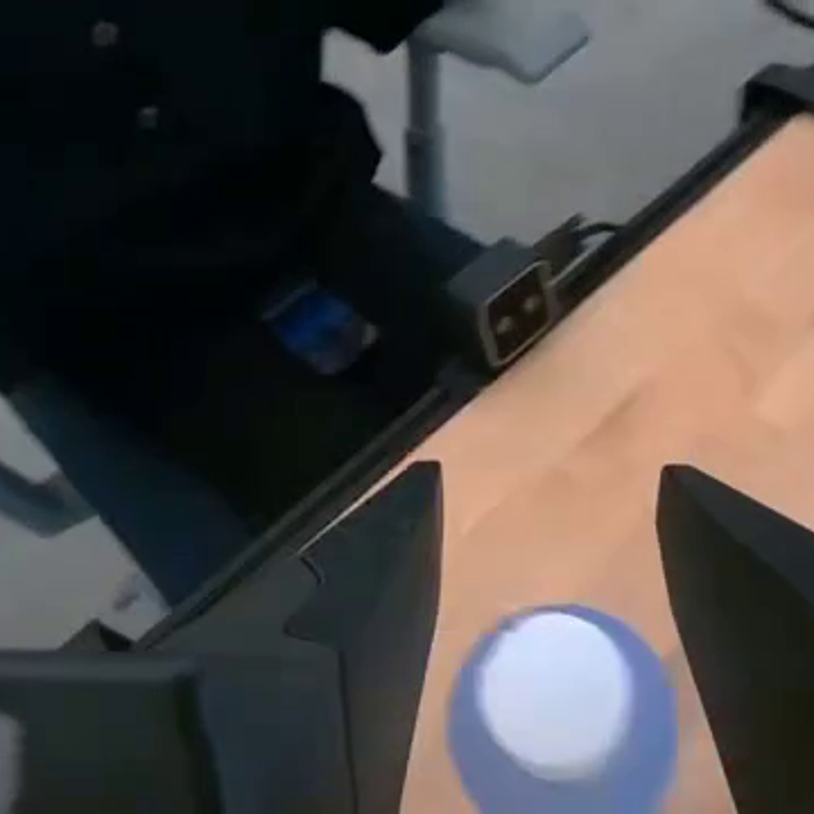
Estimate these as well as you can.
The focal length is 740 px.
Does the white cap at [555, 674] come after or before the image centre in a right-to-left scan?
Answer: before
Which vertical line of a 3x3 composition grid lies closer to the white cap at [555, 674]: left or right?
Answer: right
